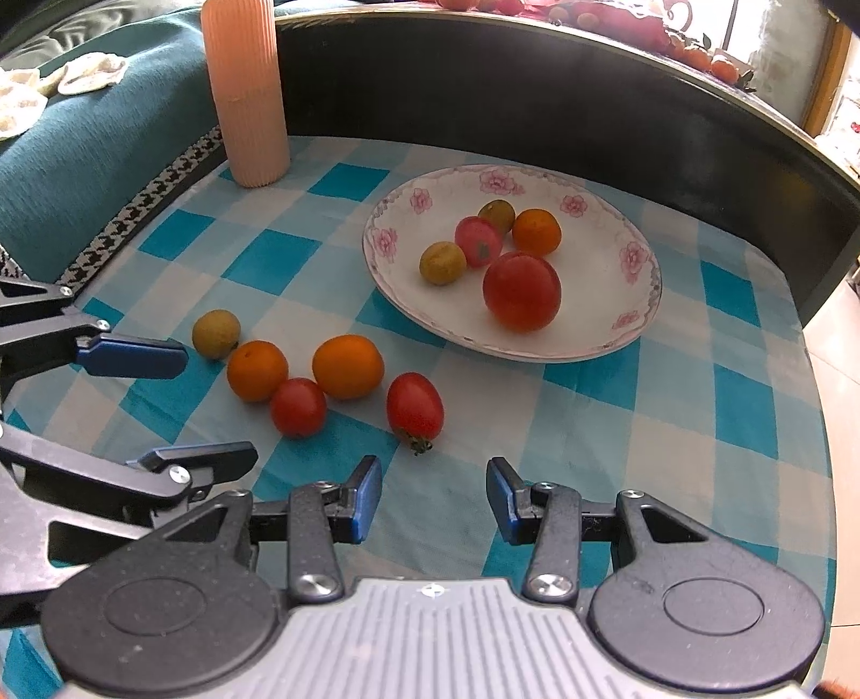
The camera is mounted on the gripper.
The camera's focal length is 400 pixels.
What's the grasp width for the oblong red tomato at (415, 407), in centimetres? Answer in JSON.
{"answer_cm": 3.2}
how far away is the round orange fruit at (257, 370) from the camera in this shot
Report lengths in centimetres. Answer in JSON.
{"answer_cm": 18.2}
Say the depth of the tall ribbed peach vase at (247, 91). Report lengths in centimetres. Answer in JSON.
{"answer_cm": 23.1}
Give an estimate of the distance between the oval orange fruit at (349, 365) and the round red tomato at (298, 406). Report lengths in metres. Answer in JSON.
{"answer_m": 0.030}
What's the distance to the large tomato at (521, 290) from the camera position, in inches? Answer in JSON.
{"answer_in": 7.6}
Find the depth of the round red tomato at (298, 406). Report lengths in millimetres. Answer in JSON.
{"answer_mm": 175}
